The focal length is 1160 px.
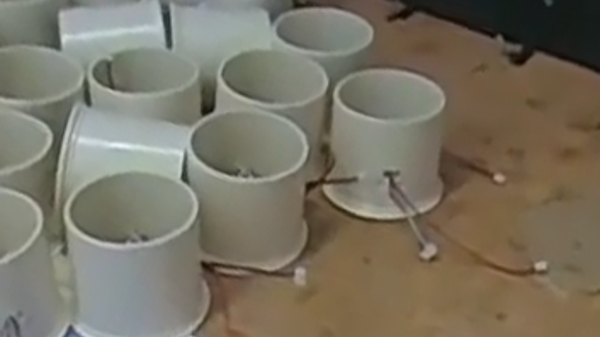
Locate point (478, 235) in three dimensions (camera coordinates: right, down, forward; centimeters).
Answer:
(8.0, 3.0, 52.0)

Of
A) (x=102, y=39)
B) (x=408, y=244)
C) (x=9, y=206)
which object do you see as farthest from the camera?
(x=102, y=39)

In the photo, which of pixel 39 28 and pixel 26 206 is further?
pixel 39 28

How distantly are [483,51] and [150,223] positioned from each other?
275 mm

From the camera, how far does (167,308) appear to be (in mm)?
470

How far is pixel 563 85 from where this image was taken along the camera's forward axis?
633 millimetres

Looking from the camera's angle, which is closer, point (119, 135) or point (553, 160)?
point (119, 135)

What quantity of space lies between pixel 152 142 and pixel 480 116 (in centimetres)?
18.8

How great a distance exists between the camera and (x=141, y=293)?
0.469 meters

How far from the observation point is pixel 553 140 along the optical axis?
592 millimetres

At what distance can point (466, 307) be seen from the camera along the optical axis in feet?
1.576

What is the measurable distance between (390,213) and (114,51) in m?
0.154

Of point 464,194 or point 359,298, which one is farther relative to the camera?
point 464,194

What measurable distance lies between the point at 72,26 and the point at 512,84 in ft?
0.781

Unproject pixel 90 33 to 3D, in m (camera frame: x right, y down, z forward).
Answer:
(-0.101, -0.065, 0.572)

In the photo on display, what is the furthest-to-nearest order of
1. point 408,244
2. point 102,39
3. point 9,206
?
point 102,39 → point 408,244 → point 9,206

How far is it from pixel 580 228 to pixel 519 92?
0.412 feet

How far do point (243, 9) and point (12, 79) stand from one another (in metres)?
0.127

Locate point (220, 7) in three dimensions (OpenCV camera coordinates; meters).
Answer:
(-0.041, -0.083, 0.603)

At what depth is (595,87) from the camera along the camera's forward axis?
2.078 ft

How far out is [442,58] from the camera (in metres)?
0.645

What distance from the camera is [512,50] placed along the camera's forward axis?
2.204ft

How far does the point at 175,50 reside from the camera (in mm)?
567
